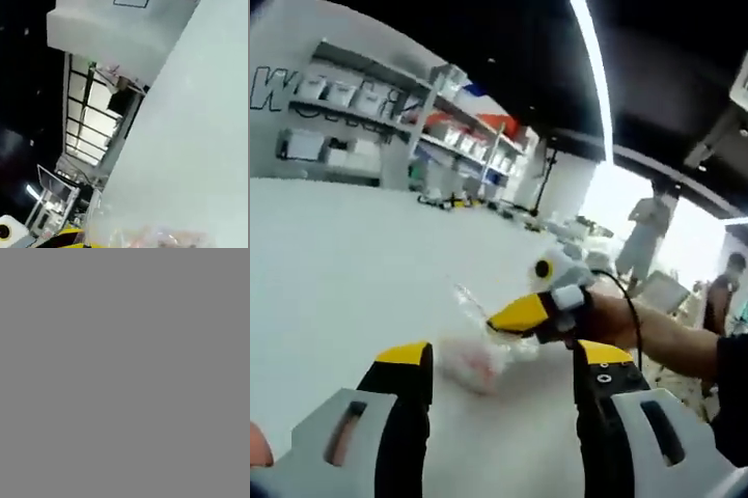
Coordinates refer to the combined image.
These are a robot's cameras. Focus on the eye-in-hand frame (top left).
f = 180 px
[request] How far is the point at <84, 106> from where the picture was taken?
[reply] 4715 mm.
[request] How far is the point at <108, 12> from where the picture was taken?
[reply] 2350 mm.
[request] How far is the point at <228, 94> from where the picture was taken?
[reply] 211 mm.
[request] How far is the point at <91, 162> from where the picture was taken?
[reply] 6154 mm.
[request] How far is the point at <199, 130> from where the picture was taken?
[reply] 254 mm.
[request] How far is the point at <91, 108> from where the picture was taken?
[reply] 4685 mm.
